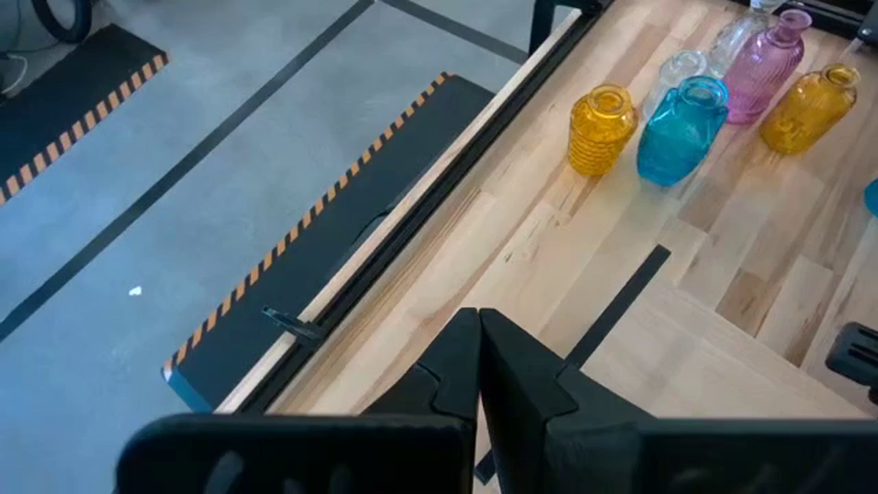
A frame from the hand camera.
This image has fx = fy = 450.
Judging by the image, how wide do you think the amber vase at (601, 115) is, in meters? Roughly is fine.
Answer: I'd estimate 0.07 meters.
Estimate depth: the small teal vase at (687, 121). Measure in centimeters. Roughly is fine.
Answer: Its depth is about 44 centimeters.
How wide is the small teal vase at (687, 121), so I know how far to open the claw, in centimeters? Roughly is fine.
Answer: 6 centimeters or so.
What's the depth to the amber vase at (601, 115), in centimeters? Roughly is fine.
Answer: The depth is 47 centimeters.
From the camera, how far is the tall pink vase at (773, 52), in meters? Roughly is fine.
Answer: About 0.48 meters from the camera.
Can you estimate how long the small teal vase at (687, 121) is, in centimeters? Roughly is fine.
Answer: Around 12 centimeters, longest side.
